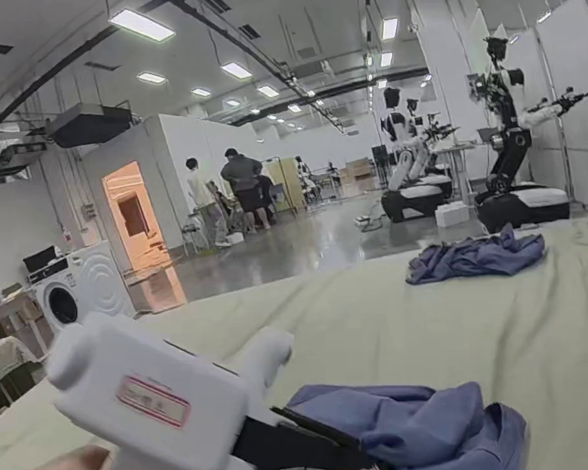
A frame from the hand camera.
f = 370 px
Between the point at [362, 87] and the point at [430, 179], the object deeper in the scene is the point at [362, 87].
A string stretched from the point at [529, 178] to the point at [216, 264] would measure 4.3 m.
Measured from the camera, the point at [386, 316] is 0.7 m away.
